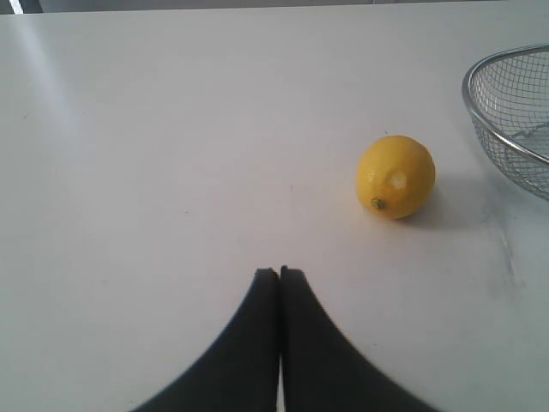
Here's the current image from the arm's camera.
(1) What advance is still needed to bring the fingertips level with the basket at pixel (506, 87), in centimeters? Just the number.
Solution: 30.8
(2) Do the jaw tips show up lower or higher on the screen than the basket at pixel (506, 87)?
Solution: lower
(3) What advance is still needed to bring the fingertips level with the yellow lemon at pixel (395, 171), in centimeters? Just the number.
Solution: 17.0
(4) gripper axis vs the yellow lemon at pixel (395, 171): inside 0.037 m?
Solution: no
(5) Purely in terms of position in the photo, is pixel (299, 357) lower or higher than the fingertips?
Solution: lower
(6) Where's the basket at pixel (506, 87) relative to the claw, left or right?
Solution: right
